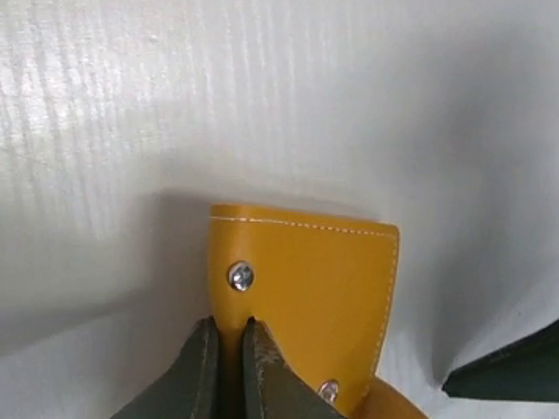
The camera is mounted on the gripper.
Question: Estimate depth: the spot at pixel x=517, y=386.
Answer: It's roughly 0.219 metres from the lens.

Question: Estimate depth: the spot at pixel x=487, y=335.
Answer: It's roughly 0.252 metres from the lens.

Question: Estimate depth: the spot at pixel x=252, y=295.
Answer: It's roughly 0.148 metres from the lens.

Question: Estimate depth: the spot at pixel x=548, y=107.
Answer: It's roughly 0.252 metres from the lens.

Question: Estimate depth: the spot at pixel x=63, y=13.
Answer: It's roughly 0.130 metres from the lens.

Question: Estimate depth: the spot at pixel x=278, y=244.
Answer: It's roughly 0.153 metres from the lens.

